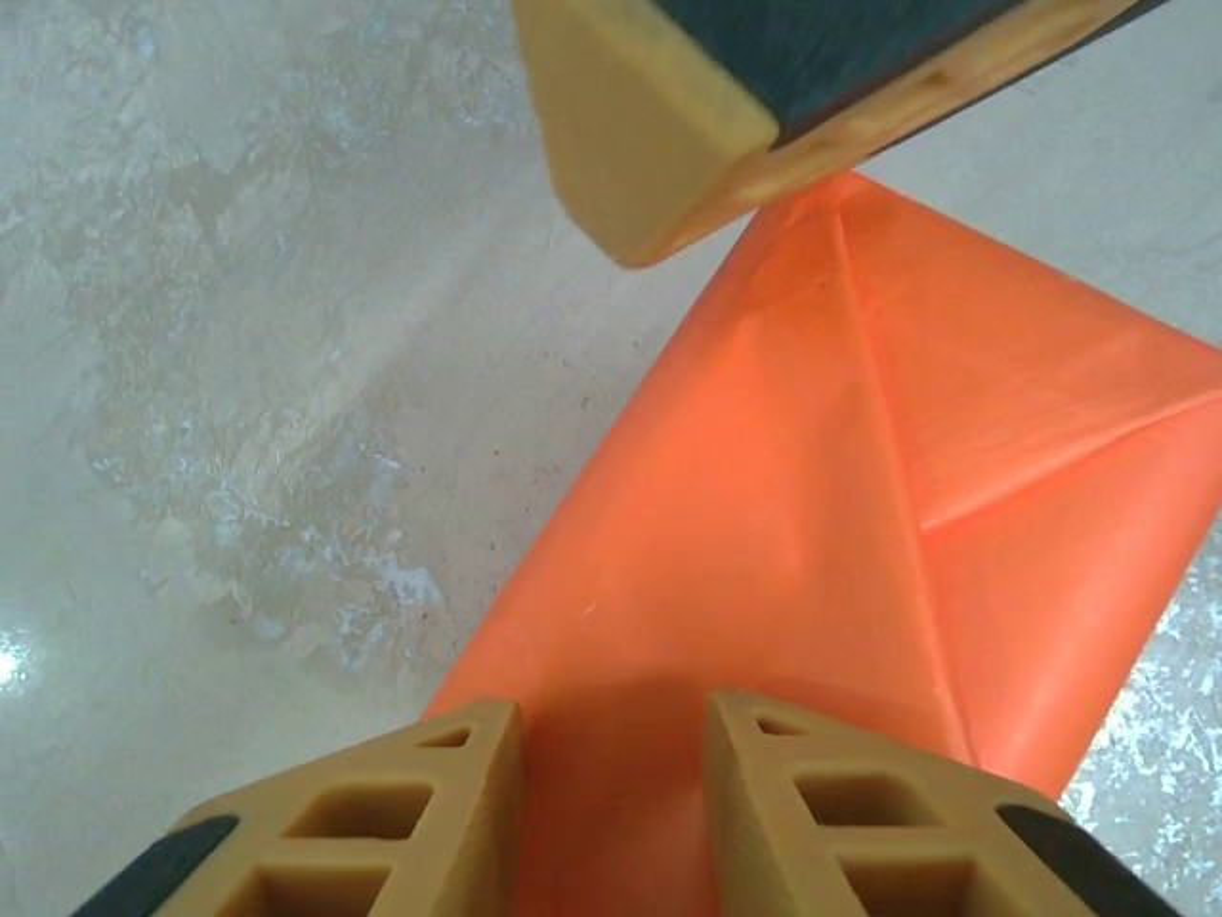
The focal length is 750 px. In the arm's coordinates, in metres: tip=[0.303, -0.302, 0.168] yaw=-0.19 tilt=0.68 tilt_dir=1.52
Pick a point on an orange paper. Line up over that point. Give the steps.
Orange paper: pixel (902, 495)
Spot straight below the gripper: (609, 725)
Error right in the image ≈ 0.036 m
Error up in the image ≈ 0.027 m
Image right, in the arm's axes = (cos(yaw), sin(yaw)) = (cos(-0.19), sin(-0.19)) = (0.982, -0.189)
Image up, in the arm's axes = (-sin(yaw), cos(yaw)) = (0.189, 0.982)
Move = error right × image right + error up × image up = 0.036 × (0.982, -0.189) + 0.027 × (0.189, 0.982) = (0.040, 0.020) m
Target = tip + move = (0.303, -0.302) + (0.040, 0.020) = (0.343, -0.282) m
Length of the move = √(0.040² + 0.020²) = 0.045 m
Lined up before the move (within 0.02 m)? 0.045 ≥ 0.02, so no
